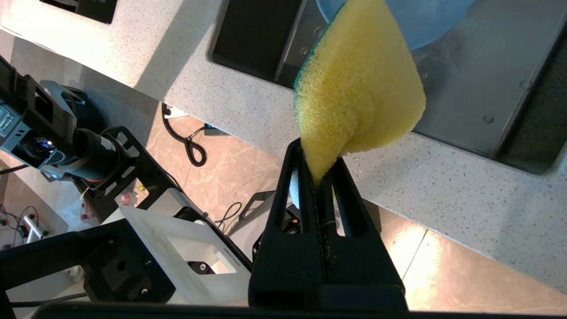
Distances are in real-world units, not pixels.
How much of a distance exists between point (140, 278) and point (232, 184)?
4.302 feet

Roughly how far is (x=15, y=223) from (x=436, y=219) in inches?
138.37

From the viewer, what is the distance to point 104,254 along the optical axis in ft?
0.845

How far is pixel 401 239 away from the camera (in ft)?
3.862

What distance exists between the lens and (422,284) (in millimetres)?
1132

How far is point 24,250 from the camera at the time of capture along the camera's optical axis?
0.218 metres

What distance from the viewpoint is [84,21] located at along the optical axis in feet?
2.142

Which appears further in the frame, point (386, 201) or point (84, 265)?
point (386, 201)

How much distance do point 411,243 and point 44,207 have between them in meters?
2.834

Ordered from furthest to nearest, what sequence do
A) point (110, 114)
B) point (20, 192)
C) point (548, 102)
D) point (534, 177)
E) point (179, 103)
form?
1. point (20, 192)
2. point (110, 114)
3. point (179, 103)
4. point (548, 102)
5. point (534, 177)

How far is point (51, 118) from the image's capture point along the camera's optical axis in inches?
17.37

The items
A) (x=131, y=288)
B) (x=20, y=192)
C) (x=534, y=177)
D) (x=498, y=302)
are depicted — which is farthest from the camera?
(x=20, y=192)

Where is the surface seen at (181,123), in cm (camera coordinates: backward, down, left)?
(-172.2, -22.0, 61.8)

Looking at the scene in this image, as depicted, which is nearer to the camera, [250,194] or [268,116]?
[268,116]

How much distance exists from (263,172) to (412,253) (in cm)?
76.7

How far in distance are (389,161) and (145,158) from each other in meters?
0.469

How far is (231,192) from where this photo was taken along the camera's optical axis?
1.548 m

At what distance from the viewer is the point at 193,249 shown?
1.346 feet

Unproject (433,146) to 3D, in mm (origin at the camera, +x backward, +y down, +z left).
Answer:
(-339, -16, -178)

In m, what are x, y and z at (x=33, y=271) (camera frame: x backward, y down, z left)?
(-0.228, 0.090, 0.201)

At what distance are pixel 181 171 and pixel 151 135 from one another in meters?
0.355

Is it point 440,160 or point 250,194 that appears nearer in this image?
point 440,160

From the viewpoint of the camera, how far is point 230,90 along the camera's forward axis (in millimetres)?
472
